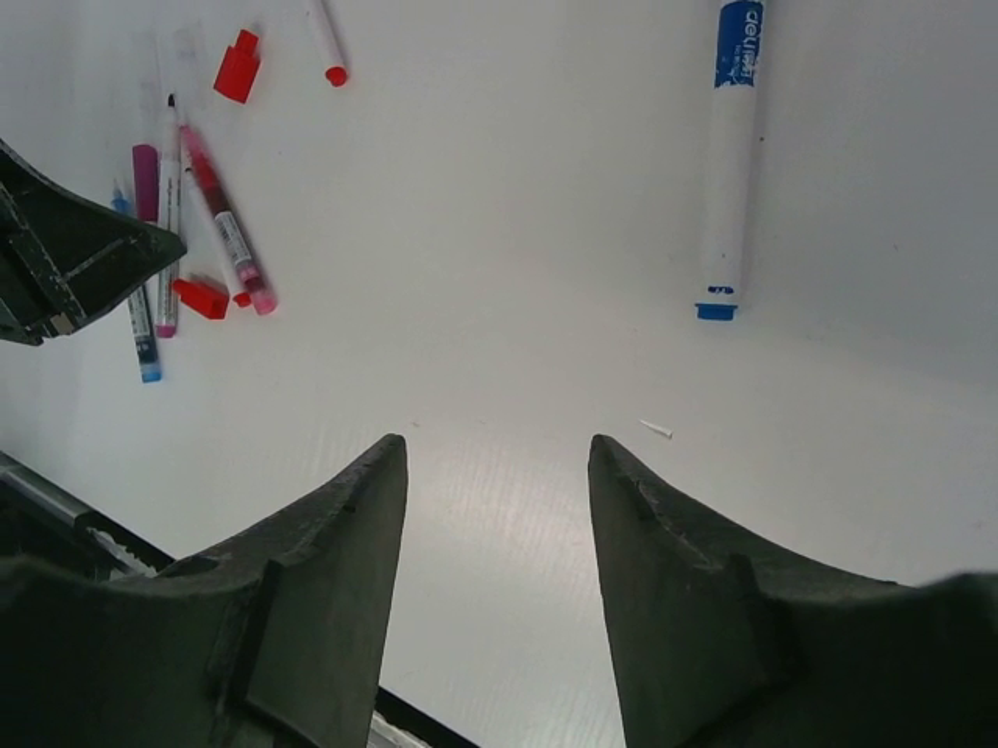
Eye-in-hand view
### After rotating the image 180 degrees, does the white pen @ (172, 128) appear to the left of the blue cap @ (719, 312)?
no

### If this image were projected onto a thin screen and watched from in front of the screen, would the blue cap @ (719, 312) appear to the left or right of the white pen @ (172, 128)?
right

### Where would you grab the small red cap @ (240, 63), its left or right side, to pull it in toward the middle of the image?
right

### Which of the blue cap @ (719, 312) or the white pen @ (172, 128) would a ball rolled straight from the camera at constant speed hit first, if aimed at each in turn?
the blue cap

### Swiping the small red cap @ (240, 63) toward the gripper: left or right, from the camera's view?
right

